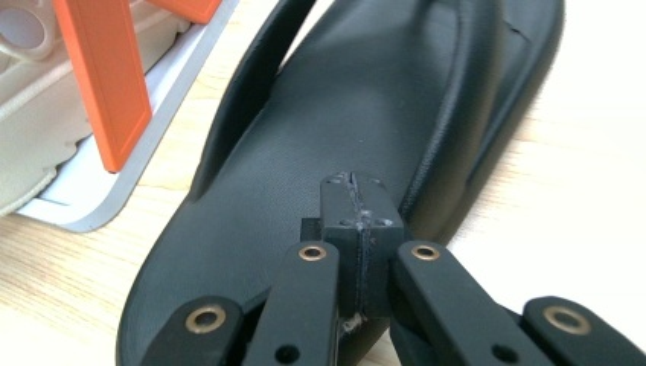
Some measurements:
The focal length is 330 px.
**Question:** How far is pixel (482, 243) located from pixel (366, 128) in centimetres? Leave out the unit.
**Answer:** 6.9

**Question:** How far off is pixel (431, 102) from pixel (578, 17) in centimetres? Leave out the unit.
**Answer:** 9.8

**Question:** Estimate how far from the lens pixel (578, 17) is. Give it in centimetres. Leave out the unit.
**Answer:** 17.1

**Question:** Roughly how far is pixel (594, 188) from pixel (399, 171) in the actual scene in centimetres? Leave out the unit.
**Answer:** 7.9

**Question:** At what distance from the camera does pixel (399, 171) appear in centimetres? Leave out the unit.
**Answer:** 13.5

